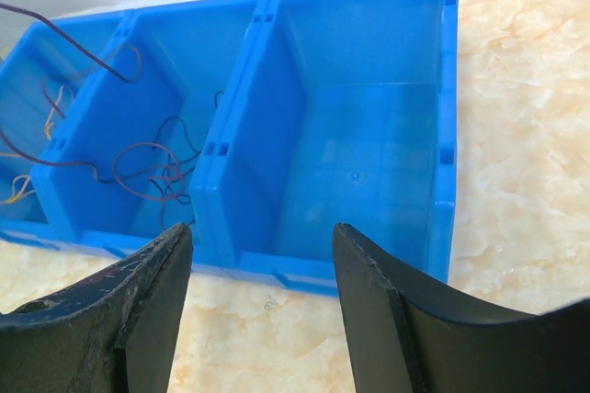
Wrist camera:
Is the blue three-compartment bin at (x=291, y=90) less than 50cm from where the fingers end?
(A) Yes
(B) No
Answer: (A) Yes
